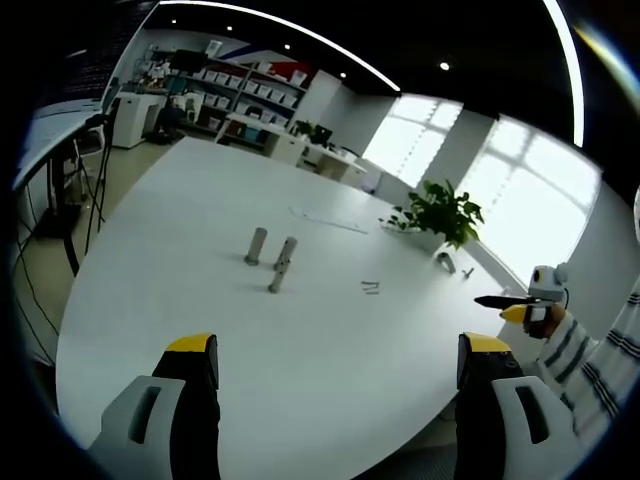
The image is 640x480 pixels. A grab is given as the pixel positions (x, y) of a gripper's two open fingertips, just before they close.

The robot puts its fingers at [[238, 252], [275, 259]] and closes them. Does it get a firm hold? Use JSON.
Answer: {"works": false, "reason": "misses"}

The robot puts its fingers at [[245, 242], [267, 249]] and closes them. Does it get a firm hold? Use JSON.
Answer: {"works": true}

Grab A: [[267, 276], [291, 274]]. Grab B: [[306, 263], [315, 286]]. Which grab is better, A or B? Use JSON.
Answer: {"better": "A", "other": "misses"}

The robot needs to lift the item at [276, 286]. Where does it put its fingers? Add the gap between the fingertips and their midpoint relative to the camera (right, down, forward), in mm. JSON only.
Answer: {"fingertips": [[260, 273], [297, 276]], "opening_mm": 62, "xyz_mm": [-81, 45, 306]}

